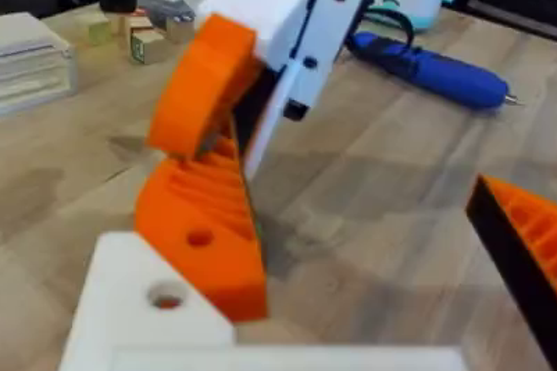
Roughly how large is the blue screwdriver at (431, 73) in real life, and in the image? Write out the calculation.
Actual span ≈ 22.0 cm
Edge pixels: (354, 47), (520, 103)
Span in pixels = √((520 − 354)² + (103 − 47)²) = 175 px
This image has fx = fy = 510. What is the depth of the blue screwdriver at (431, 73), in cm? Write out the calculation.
Distance = focal length × actual span / span in pixels = 510 × 22.0 / 175 = 64.1 cm
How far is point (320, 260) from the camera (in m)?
0.387
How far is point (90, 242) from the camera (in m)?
0.375
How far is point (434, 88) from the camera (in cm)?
62.3
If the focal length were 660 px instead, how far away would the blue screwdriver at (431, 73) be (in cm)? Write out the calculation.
Distance = focal length × actual span / span in pixels = 660 × 22.0 / 175 = 83.0 cm
